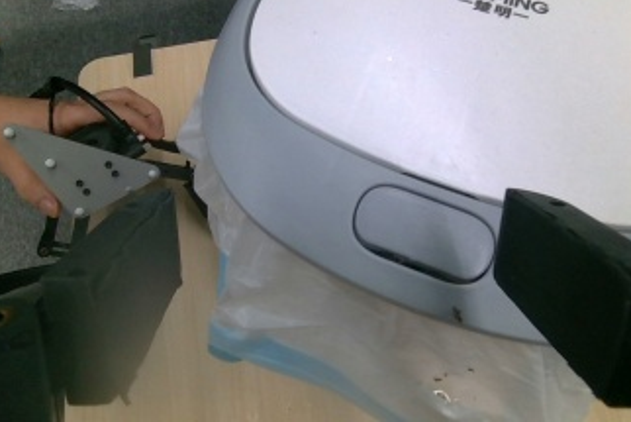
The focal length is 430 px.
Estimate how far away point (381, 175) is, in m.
0.130
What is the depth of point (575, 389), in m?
0.126
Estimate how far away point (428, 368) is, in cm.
14.5
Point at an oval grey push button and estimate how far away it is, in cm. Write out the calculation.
Pixel: (416, 230)
Opposite edges: (412, 268), (436, 200)
Span in the image = sqrt((436 - 412)**2 + (268 - 200)**2) = 72 px
Real span ~ 2.1 cm
Distance = focal length * real span / span in the image = 430 * 2.1 / 72 = 12.5 cm
